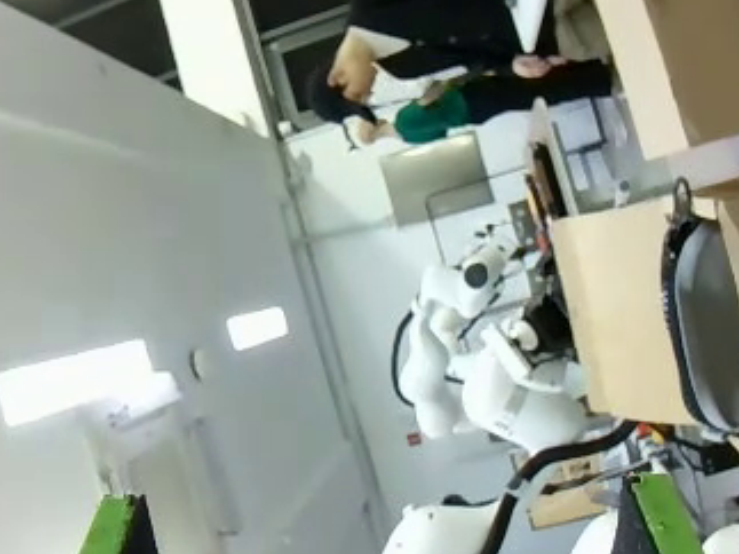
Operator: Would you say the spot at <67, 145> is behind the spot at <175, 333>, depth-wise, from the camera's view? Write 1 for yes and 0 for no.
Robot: 0
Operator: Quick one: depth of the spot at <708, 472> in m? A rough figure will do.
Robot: 2.2 meters from the camera.
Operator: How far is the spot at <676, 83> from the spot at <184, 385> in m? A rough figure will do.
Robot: Approximately 3.2 meters.
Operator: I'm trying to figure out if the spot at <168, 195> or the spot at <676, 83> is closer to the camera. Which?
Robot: It's the spot at <676, 83>.
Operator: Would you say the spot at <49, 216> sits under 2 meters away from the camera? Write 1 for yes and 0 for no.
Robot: 0
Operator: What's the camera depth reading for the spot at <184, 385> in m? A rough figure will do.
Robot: About 3.6 meters from the camera.
